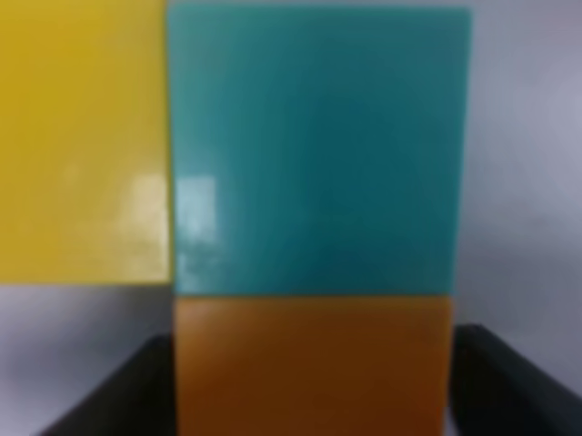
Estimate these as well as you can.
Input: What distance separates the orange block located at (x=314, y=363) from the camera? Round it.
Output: around 9 cm
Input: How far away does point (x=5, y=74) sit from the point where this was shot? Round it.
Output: around 8 cm
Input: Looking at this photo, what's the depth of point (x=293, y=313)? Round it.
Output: around 9 cm
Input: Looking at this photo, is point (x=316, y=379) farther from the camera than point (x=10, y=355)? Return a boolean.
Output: false
